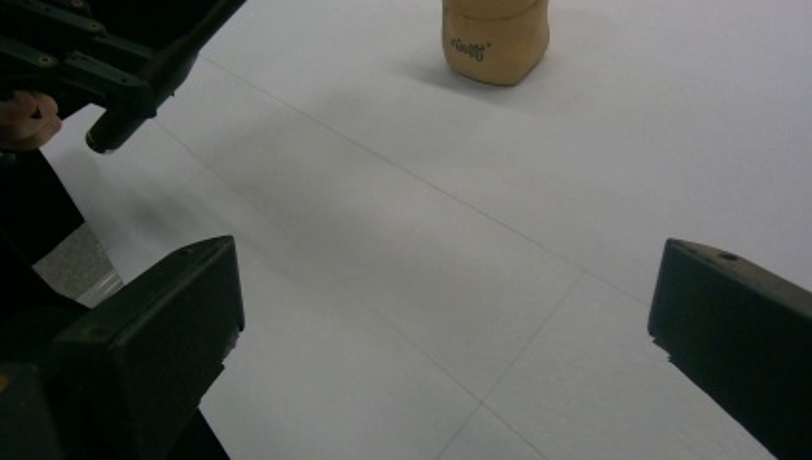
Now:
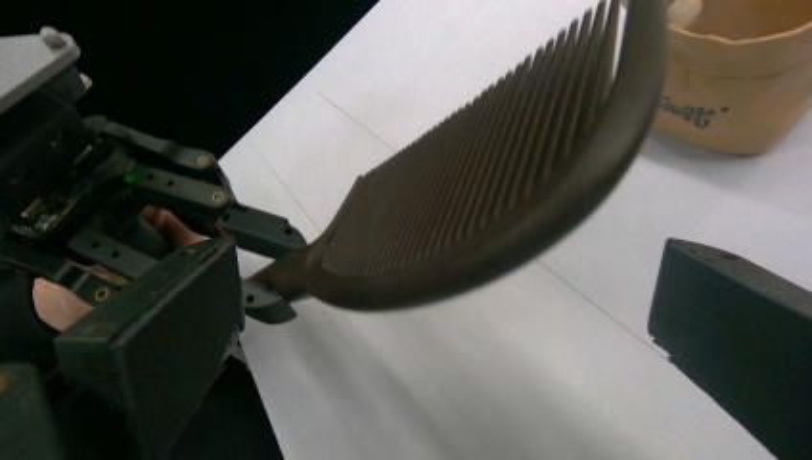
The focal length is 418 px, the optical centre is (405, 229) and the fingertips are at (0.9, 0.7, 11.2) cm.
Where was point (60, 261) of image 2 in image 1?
out of view
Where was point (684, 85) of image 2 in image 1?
[466, 28]
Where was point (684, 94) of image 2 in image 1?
[467, 36]
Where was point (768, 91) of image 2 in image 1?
[509, 29]
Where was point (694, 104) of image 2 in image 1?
[473, 42]
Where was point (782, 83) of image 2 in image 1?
[515, 23]
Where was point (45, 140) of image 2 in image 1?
out of view
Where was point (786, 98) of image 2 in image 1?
[519, 38]
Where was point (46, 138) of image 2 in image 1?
out of view
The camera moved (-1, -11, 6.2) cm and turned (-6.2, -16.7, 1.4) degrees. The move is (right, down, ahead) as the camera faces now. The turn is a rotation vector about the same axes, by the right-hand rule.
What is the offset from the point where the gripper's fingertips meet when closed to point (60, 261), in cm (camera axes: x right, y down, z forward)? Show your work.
Match in image 1: out of view, so can't triangulate
Estimated depth ≈ 15.9 cm
Right of the camera ≈ -13.3 cm
Down from the camera ≈ 1.2 cm
From the fingertips = (right, down, depth) - fingertips = (-13.3, 1.2, 15.9) - (0.9, 0.7, 11.2) = (-14.2, 0.5, 4.7) cm
Between the fingers? no
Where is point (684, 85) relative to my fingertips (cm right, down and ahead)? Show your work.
Match in image 1: (466, 28)
Lens distortion: small
Corrected for the turn = (466, 28) rotated by (6.2, 16.7, -1.4) degrees = (602, -57)
Parallax in y = -57 - 85 = -142 px
Pixels from centre = -57 - 229 = -286 px
Depth = (focal length * move down - pixels from centre * move ahead) / parallax = (418 * (-11) - (-286) * 6.2) / (-142) = (-4598 - (-1773.2)) / (-142) = -2824.8 / (-142) = 19.9 cm
Right of the camera ≈ 13.5 cm
Down from the camera ≈ -6.9 cm
From the fingertips = (right, down, depth) - fingertips = (13.5, -6.9, 19.9) - (0.9, 0.7, 11.2) = (12.6, -7.6, 8.7) cm
Between the fingers? no
